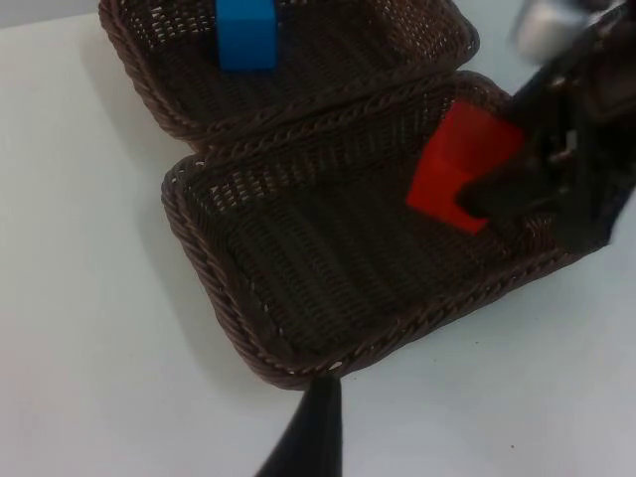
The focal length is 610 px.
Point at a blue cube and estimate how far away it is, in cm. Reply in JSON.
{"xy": [245, 22], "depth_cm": 51.8}
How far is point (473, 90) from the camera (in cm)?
51.1
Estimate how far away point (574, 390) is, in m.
0.443
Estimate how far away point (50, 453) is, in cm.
38.3
